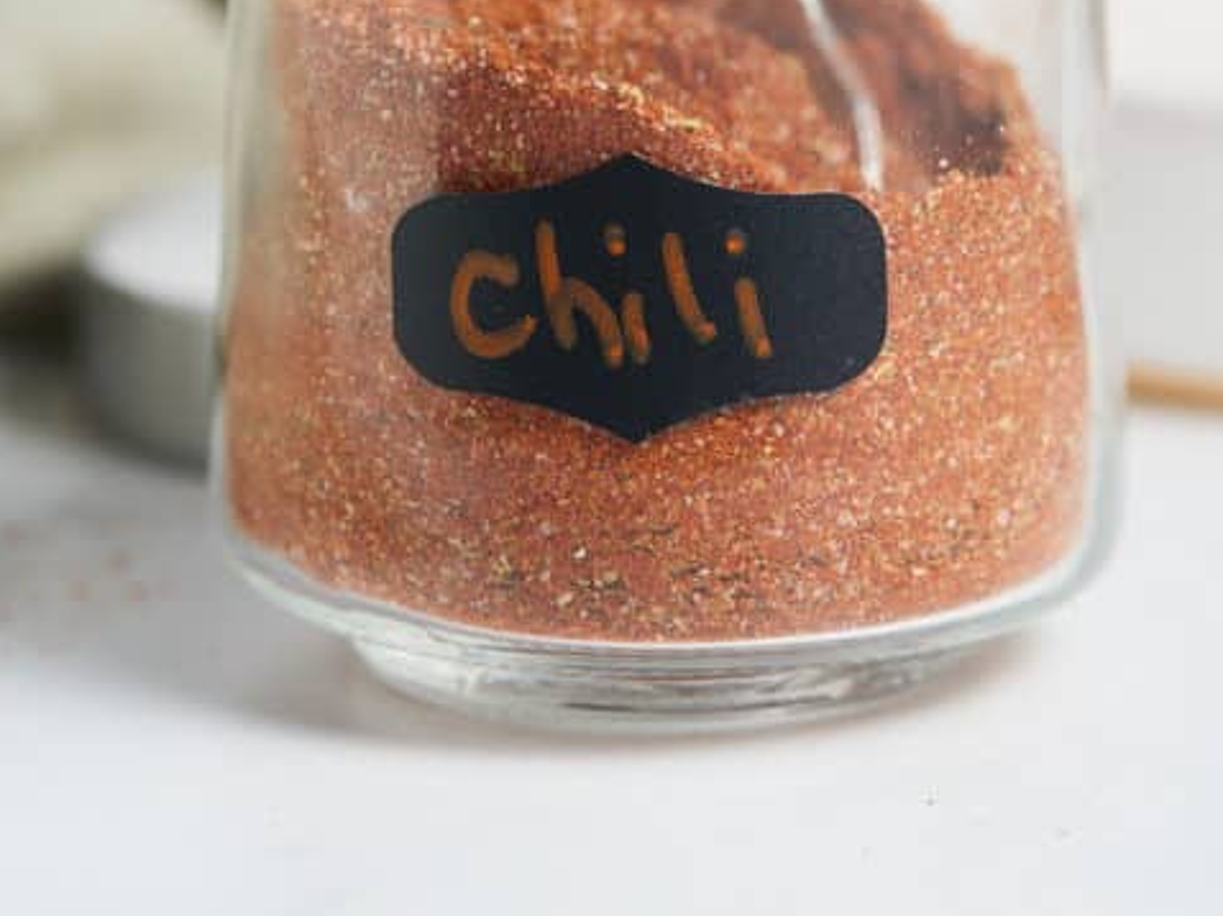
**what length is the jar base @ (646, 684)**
4.4 cm

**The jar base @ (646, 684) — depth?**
33.6 cm

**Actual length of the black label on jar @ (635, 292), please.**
3.4 cm

